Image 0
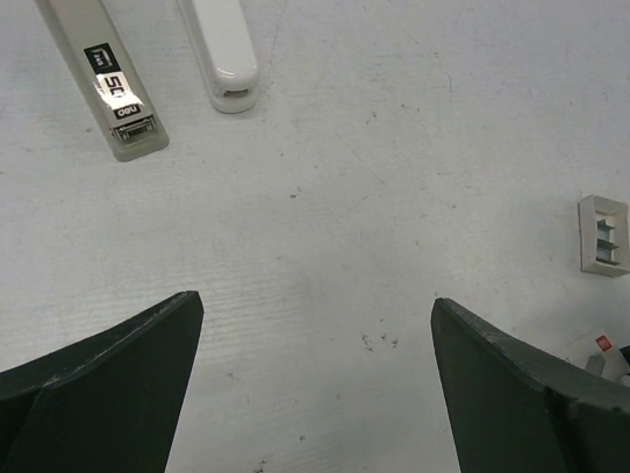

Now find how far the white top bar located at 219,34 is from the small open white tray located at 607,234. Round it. 29cm
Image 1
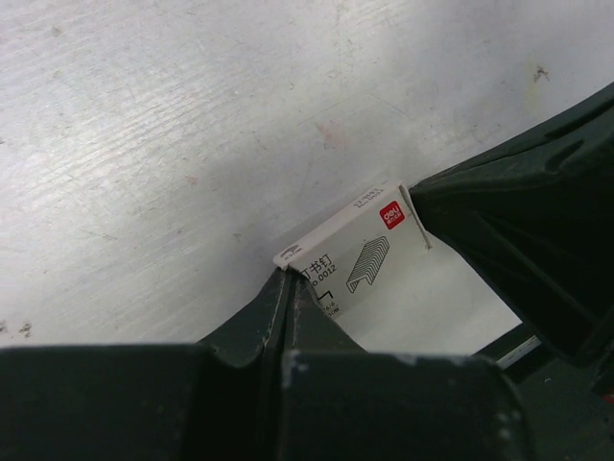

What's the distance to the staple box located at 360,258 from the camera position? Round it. 14cm
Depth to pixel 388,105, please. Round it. 15cm
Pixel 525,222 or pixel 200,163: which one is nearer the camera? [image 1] Pixel 525,222
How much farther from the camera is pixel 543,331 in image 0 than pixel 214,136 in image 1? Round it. 15cm
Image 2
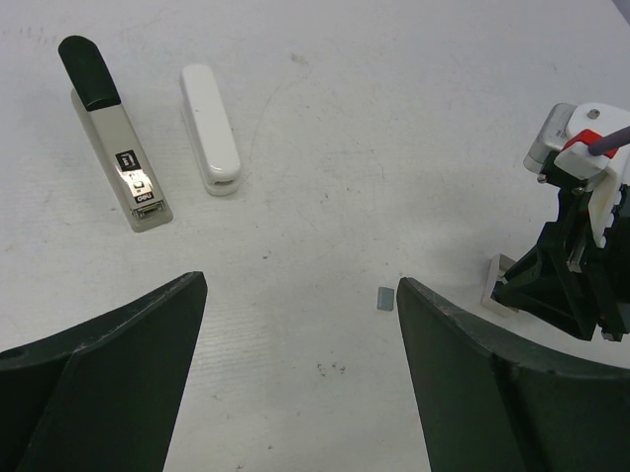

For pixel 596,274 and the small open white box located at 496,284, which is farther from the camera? The small open white box located at 496,284
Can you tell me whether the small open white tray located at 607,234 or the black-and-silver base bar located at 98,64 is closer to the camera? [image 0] The black-and-silver base bar
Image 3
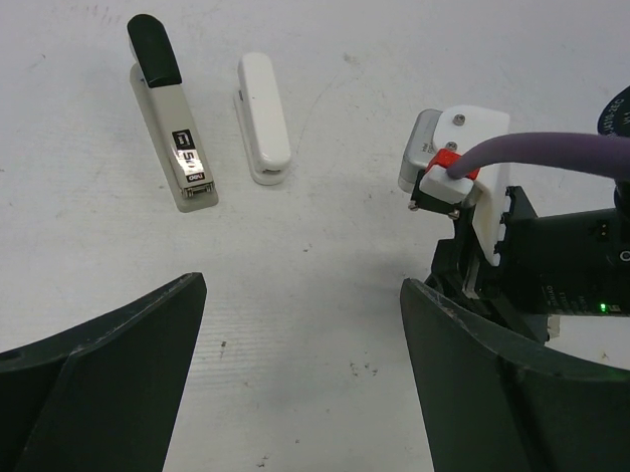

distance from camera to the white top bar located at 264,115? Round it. 32cm
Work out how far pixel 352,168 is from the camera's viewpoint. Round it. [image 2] 38cm
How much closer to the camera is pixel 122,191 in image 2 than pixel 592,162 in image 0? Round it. 6cm
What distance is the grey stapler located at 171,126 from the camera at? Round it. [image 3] 29cm
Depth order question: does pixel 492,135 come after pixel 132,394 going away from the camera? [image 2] Yes
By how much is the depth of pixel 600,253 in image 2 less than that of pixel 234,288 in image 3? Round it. 7cm
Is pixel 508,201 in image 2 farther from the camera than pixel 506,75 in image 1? Yes
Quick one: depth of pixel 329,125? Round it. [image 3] 39cm
